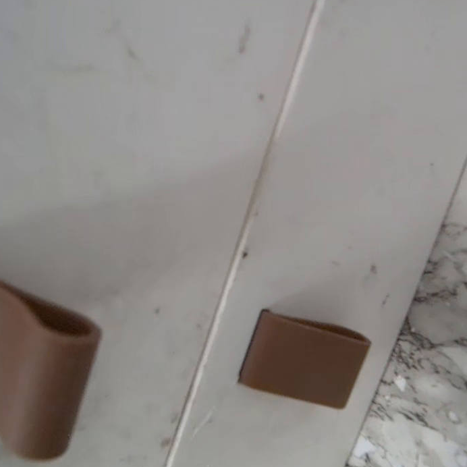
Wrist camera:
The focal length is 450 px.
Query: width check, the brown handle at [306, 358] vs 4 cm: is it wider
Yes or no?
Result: No.
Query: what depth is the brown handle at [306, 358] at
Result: The depth is 12 cm.
